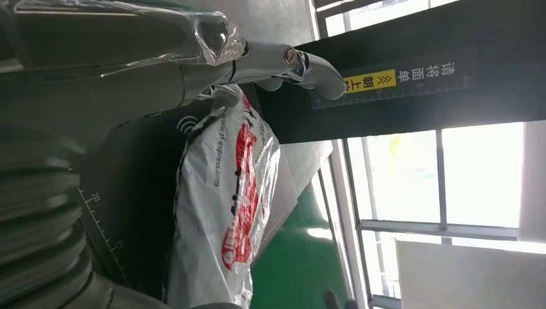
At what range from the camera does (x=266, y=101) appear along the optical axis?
1.352ft
